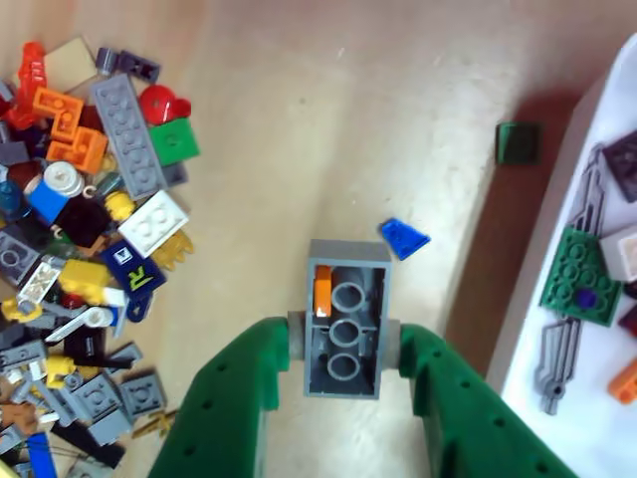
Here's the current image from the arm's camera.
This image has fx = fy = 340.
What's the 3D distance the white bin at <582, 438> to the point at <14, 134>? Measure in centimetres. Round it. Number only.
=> 40
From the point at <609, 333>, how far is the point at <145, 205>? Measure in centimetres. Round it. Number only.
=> 29
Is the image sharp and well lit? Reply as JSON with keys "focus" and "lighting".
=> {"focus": "slightly soft", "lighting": "bright enough to see clearly, with some shadows"}
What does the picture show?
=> A gripper with dark green fingers holds a grey toy brick above a wooden surface, with a pile of mixed toy bricks on the left and a white bin holding more pieces on the right.
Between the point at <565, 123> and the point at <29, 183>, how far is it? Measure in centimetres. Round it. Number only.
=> 32
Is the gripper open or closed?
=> The gripper is closed around a grey brick.
